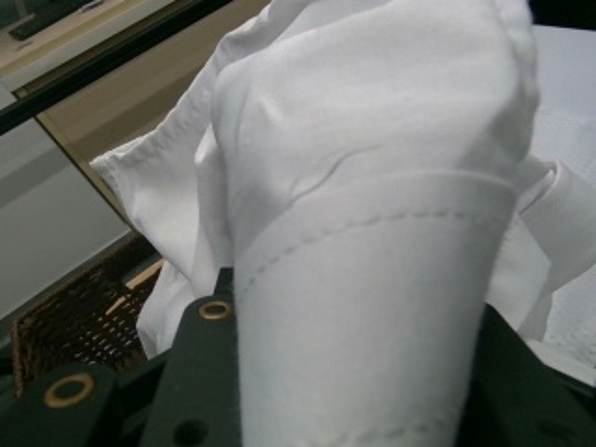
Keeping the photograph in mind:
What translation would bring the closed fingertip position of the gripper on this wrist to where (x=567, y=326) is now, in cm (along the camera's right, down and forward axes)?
(20.7, 7.4, 21.3)

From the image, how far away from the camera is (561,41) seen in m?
0.584

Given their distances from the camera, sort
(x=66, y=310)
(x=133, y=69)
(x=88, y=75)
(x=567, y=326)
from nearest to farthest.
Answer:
(x=567, y=326) < (x=66, y=310) < (x=88, y=75) < (x=133, y=69)

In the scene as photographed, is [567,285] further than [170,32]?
No

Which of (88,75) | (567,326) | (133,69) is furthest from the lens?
(133,69)

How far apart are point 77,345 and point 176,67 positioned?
118.8 cm

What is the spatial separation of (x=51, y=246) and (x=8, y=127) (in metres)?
0.584

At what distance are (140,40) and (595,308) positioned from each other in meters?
1.013

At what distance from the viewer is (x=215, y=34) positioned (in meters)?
1.376

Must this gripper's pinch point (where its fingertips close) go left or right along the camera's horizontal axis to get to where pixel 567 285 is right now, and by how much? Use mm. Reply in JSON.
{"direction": "right", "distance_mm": 221}

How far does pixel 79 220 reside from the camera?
1.359m

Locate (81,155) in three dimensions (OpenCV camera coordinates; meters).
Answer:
(-0.723, -0.227, 1.304)

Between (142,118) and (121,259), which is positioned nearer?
(121,259)

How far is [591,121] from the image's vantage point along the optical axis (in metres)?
0.465

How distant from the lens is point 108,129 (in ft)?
4.352

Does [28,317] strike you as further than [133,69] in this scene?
No

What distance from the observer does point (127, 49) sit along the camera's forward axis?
946 mm

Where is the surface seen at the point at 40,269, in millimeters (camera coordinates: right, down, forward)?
(-896, 159, 1349)

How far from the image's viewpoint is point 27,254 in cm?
129.9

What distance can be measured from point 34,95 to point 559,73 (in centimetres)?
99.7

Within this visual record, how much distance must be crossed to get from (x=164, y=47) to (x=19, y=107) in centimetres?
57.1

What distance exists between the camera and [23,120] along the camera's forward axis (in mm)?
887

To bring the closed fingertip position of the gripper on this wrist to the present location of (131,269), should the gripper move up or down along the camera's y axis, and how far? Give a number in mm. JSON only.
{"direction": "down", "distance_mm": 37}

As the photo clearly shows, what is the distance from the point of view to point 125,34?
3.697ft

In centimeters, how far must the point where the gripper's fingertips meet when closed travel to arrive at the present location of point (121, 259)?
31.1

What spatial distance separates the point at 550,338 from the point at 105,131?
1365 millimetres

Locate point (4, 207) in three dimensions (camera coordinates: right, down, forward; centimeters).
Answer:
(-91.6, -5.0, 120.6)
